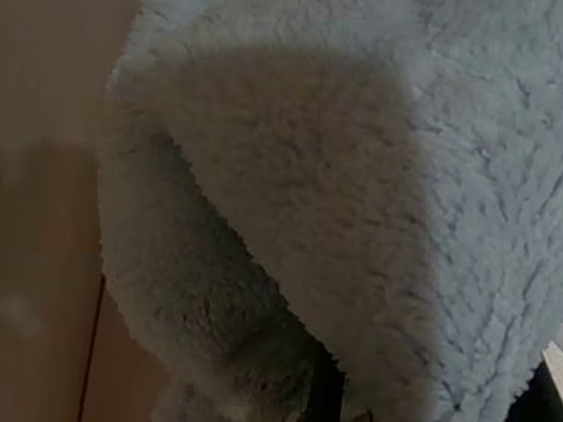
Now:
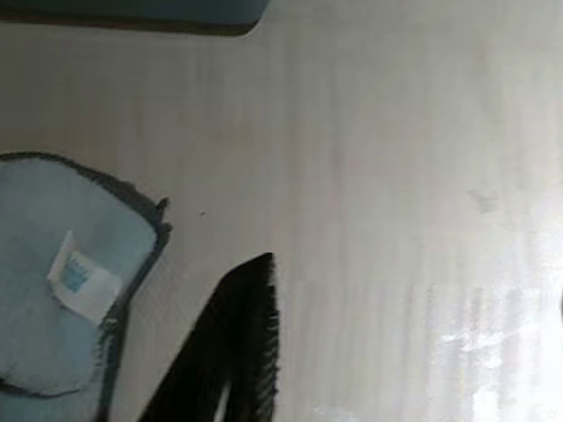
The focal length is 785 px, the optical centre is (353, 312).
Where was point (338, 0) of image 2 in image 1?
out of view
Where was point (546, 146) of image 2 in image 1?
out of view
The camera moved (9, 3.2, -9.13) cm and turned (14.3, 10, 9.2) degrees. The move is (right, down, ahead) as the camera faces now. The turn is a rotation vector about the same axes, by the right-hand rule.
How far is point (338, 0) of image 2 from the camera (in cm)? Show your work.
Same point in image 1: out of view, so can't triangulate
Depth ≈ 37.0 cm
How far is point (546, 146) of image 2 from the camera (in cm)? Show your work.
Same point in image 1: out of view, so can't triangulate
Depth ≈ 36.8 cm
